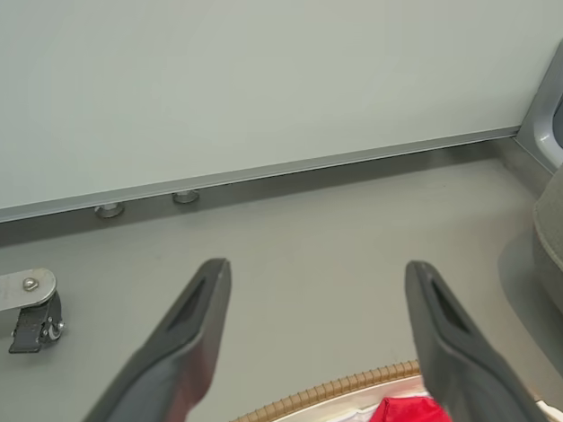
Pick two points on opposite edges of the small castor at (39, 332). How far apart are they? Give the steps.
Real size ≈ 4.5 cm
Edges: (25, 307), (47, 346)
Apparent size = sqrt((47 - 25)^2 + (346 - 307)^2) = 45 px
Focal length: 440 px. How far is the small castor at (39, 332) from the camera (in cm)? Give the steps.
Depth = focal length * real size / apparent size = 440 * 4.5 / 45 = 44.0 cm
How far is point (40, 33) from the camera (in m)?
0.385
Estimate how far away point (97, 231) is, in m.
0.591
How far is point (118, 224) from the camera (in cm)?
60.4
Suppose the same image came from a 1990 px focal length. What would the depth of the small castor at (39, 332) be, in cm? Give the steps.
Depth = focal length * real size / apparent size = 1990 * 4.5 / 45 = 199.0 cm
